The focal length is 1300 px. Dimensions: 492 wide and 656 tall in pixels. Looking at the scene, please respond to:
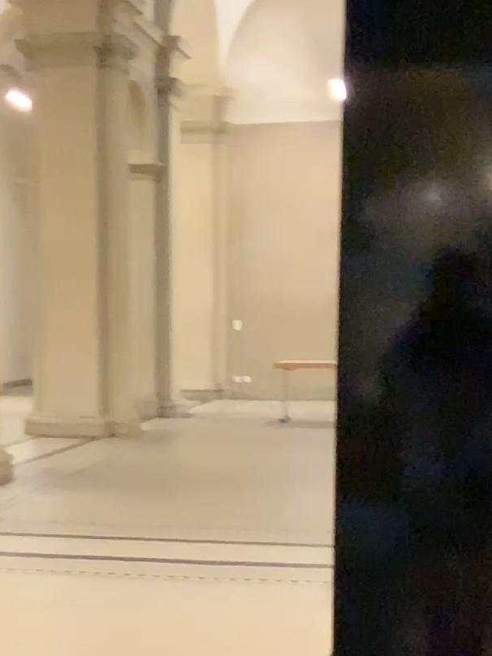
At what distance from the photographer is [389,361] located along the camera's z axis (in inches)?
94.9

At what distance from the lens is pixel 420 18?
2406 millimetres

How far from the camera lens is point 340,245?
2.44 meters

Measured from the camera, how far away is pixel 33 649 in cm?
470

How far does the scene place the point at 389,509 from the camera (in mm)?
2412

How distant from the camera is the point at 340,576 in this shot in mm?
2431
